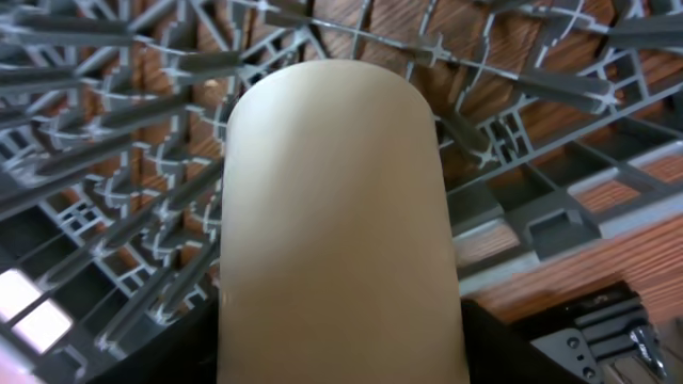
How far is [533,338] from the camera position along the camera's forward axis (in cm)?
28.7

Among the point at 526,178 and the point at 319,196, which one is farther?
the point at 526,178

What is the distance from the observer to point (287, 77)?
0.286 ft

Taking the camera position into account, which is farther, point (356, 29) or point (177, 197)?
point (356, 29)

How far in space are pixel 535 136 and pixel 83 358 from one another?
0.367 meters

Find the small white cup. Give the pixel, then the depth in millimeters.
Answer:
(336, 235), 73 millimeters

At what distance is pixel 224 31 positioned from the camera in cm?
22.5

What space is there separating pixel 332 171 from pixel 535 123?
0.691 feet

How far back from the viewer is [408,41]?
215 millimetres

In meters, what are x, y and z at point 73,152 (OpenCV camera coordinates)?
(-0.161, -0.023, 0.208)

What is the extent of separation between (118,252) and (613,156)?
37.2 centimetres

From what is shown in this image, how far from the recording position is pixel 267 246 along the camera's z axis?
0.075 metres

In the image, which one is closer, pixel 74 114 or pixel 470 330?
pixel 470 330

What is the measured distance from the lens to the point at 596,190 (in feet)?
0.585

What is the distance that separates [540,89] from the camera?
7.48 inches

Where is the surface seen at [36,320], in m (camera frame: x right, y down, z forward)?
(-0.215, 0.093, 0.244)

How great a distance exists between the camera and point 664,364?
27.7cm

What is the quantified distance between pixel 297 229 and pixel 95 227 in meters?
0.291
